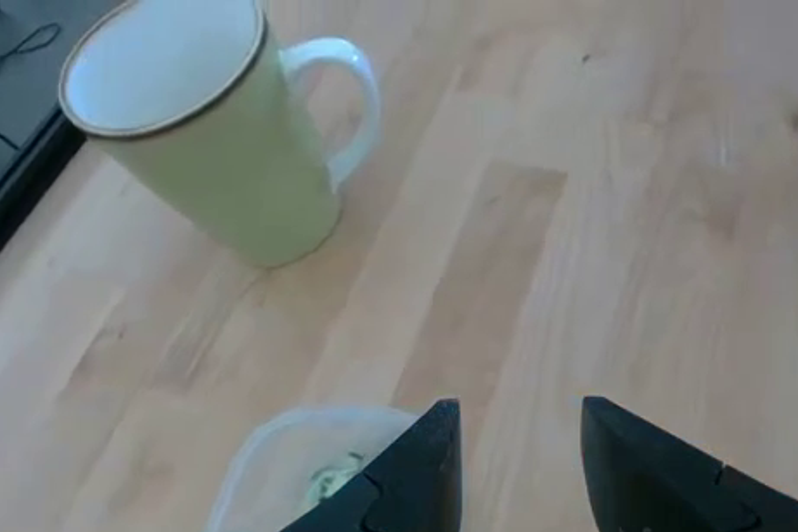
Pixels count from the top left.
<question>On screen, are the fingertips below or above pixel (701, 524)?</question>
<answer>Above.</answer>
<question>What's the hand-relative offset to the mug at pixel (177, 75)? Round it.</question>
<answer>13 cm left, 7 cm up, 15 cm forward.</answer>
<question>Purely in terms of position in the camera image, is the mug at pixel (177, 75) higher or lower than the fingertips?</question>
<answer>Higher.</answer>
